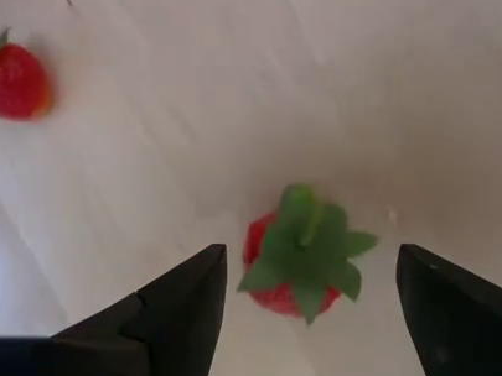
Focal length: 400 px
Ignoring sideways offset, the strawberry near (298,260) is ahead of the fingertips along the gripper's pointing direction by 0.6 centimeters.
